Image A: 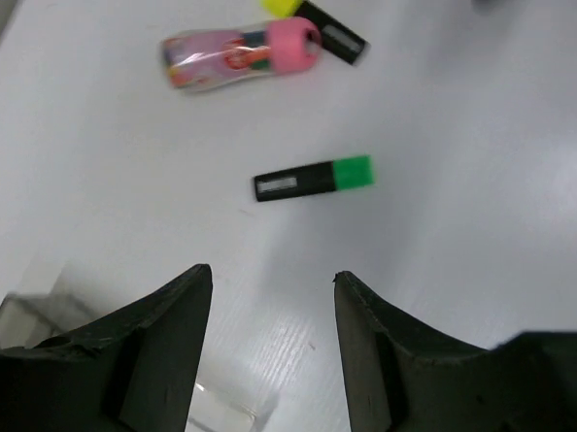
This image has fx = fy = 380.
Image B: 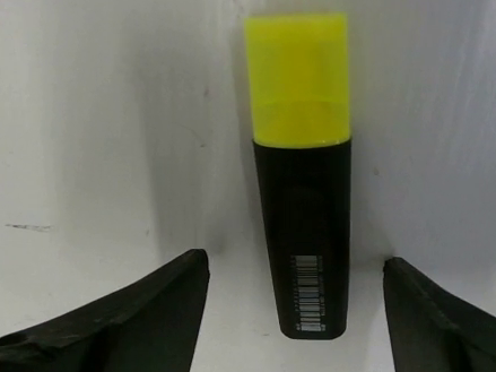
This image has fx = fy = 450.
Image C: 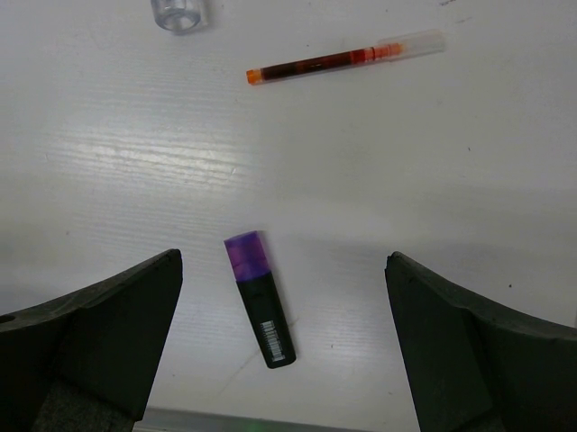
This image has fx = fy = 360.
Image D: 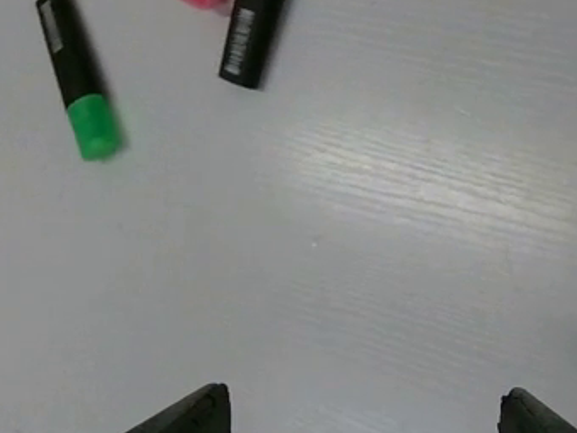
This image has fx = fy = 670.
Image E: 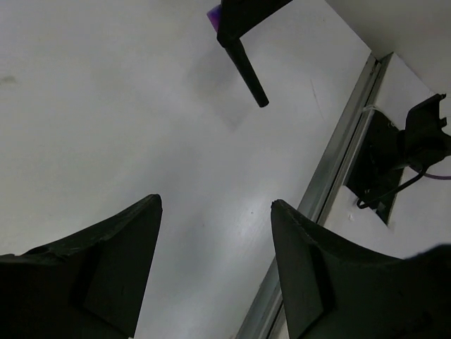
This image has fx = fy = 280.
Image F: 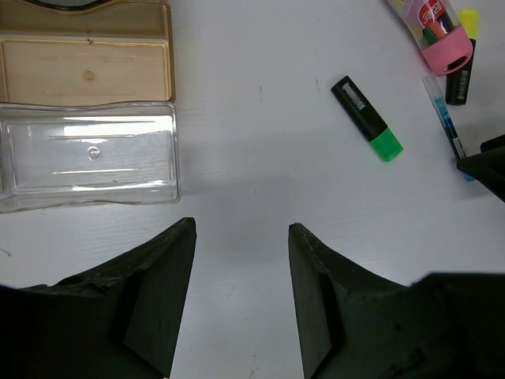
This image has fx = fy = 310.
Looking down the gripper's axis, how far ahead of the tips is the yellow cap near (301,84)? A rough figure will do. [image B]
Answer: approximately 1 cm
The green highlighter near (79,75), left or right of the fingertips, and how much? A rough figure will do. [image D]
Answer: 18 cm to the left
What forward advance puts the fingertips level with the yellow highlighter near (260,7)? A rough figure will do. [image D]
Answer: approximately 25 cm
